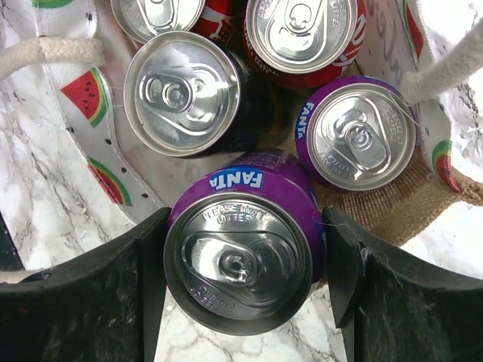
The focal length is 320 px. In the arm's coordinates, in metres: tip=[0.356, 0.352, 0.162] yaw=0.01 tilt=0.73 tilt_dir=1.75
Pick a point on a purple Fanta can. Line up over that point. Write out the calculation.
Purple Fanta can: pixel (244, 251)
Where the gripper would land: (249, 212)
Gap right in the picture ≈ 0.006 m
Gap up in the picture ≈ -0.002 m
Picture right, in the arm's axes = (cos(yaw), sin(yaw)) = (cos(0.01), sin(0.01)) = (1.000, 0.010)
Picture up, in the arm's axes = (-sin(yaw), cos(yaw)) = (-0.010, 1.000)
Move = gap right × picture right + gap up × picture up = 0.006 × (1.000, 0.010) + (-0.002) × (-0.010, 1.000) = (0.006, -0.002) m
New position = tip + move = (0.356, 0.352) + (0.006, -0.002) = (0.362, 0.350) m
Length of the move = √(0.006² + (-0.002)²) = 0.006 m
Lined up to begin with (within 0.02 m)? 0.006 < 0.02, so yes
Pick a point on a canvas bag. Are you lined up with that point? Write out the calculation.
Canvas bag: pixel (398, 210)
Where the gripper would land: (249, 212)
Gap right in the picture ≈ 0.066 m
Gap up in the picture ≈ 0.002 m
Picture right, in the arm's axes = (cos(yaw), sin(yaw)) = (cos(0.01), sin(0.01)) = (1.000, 0.010)
Picture up, in the arm's axes = (-sin(yaw), cos(yaw)) = (-0.010, 1.000)
Move = gap right × picture right + gap up × picture up = 0.066 × (1.000, 0.010) + 0.002 × (-0.010, 1.000) = (0.066, 0.003) m
New position = tip + move = (0.356, 0.352) + (0.066, 0.003) = (0.422, 0.355) m
Length of the move = √(0.066² + 0.003²) = 0.066 m
Lined up (within 0.02 m)? 0.066 ≥ 0.02, so no
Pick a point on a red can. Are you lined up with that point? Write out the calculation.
Red can: pixel (305, 23)
Where the gripper would land: (249, 212)
Gap right in the picture ≈ 0.024 m
Gap up in the picture ≈ 0.088 m
Picture right, in the arm's axes = (cos(yaw), sin(yaw)) = (cos(0.01), sin(0.01)) = (1.000, 0.010)
Picture up, in the arm's axes = (-sin(yaw), cos(yaw)) = (-0.010, 1.000)
Move = gap right × picture right + gap up × picture up = 0.024 × (1.000, 0.010) + 0.088 × (-0.010, 1.000) = (0.023, 0.088) m
New position = tip + move = (0.356, 0.352) + (0.023, 0.088) = (0.379, 0.440) m
Length of the move = √(0.023² + 0.088²) = 0.091 m
Lined up (within 0.02 m)? 0.091 ≥ 0.02, so no
